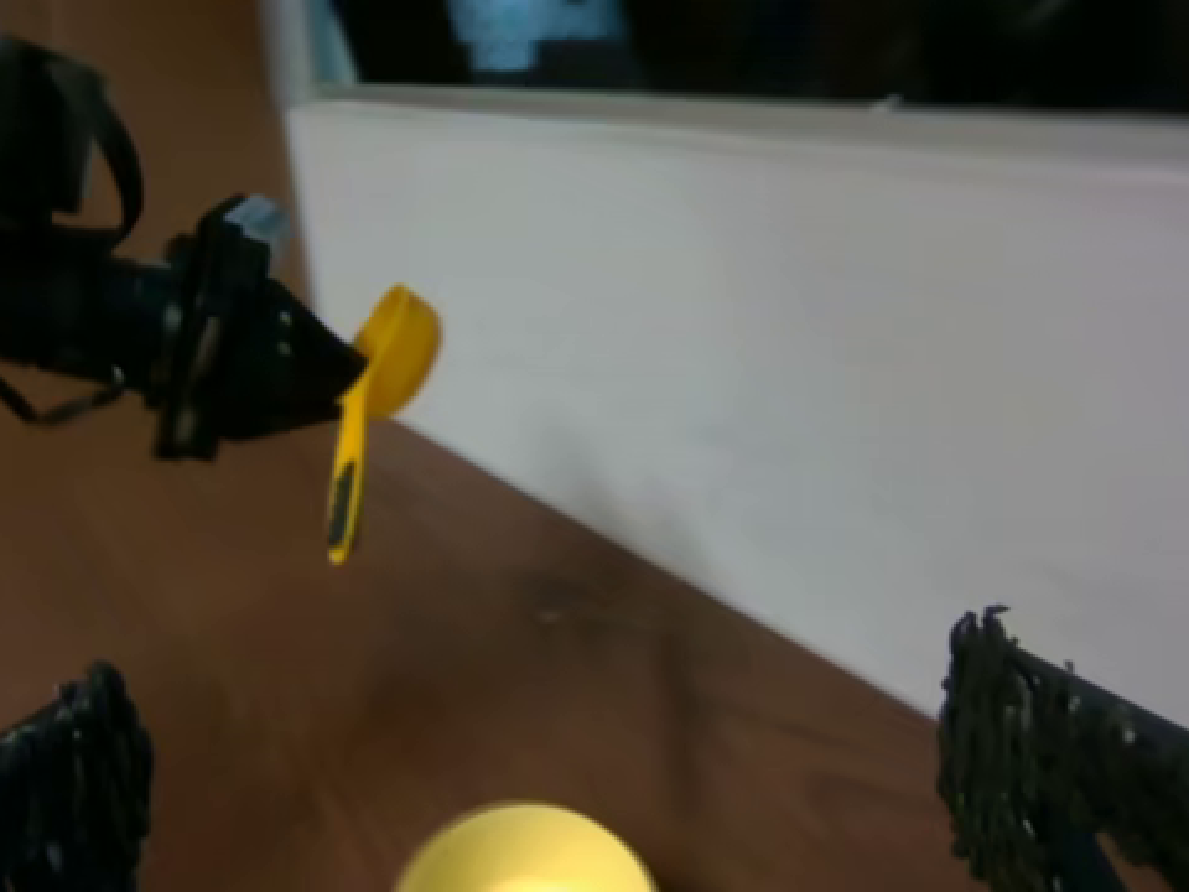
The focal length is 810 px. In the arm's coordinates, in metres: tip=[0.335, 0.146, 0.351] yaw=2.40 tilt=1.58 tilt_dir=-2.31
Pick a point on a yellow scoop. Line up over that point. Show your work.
Yellow scoop: pixel (518, 846)
Spot straight below the gripper: below the picture
Gap right in the picture ~ -0.004 m
Gap up in the picture ~ 0.215 m
Picture right, in the arm's axes = (cos(yaw), sin(yaw)) = (cos(2.40), sin(2.40)) = (-0.737, 0.675)
Picture up, in the arm's axes = (-sin(yaw), cos(yaw)) = (-0.675, -0.737)
Move = gap right * picture right + gap up * picture up = -0.004 * (-0.737, 0.675) + 0.215 * (-0.675, -0.737) = (-0.142, -0.161) m
New position = tip + move = (0.335, 0.146) + (-0.142, -0.161) = (0.193, -0.015) m
Distance to move = sqrt((-0.142)**2 + (-0.161)**2) = 0.215 m
Lined up before the move (within 0.02 m)? 0.215 >= 0.02, so no
